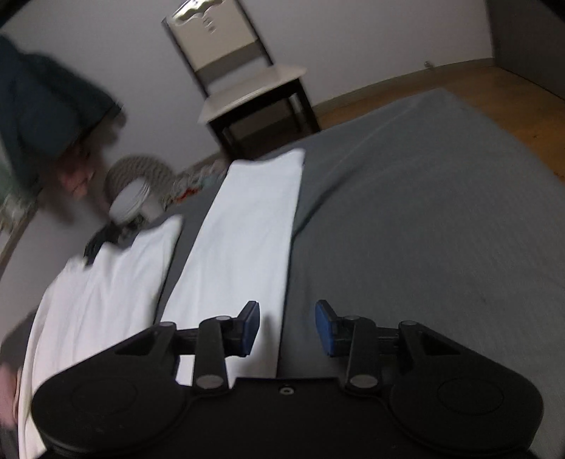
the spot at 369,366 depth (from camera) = 6.4 centimeters.
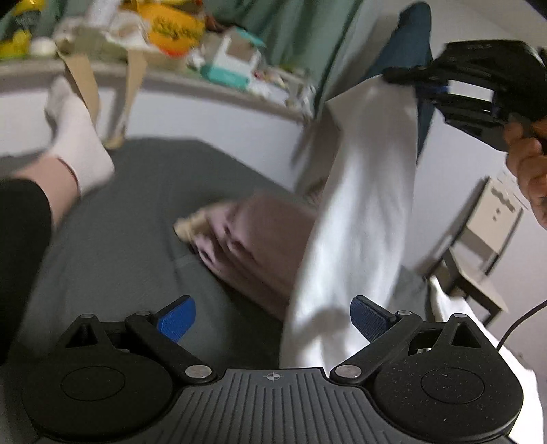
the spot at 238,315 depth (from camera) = 21.3 centimeters.
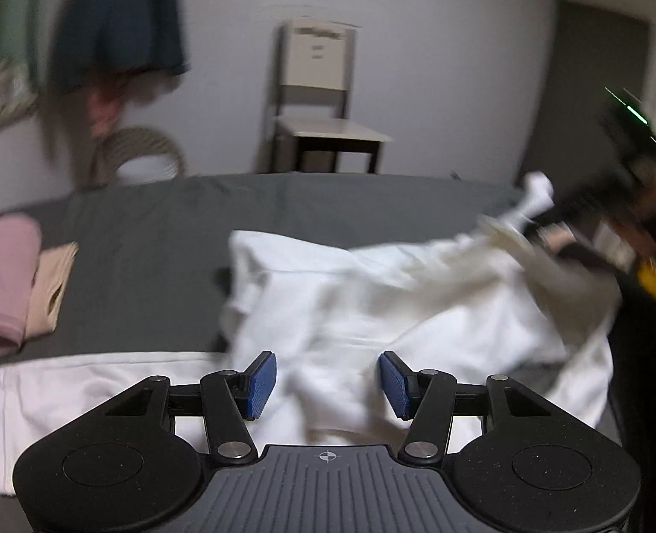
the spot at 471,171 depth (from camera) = 217.2 centimeters.
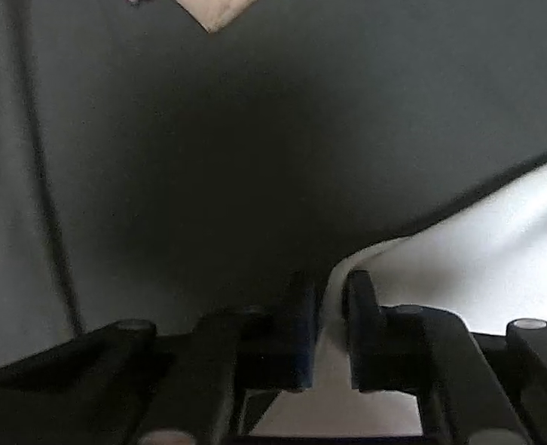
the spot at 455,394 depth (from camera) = 6.7 centimeters.
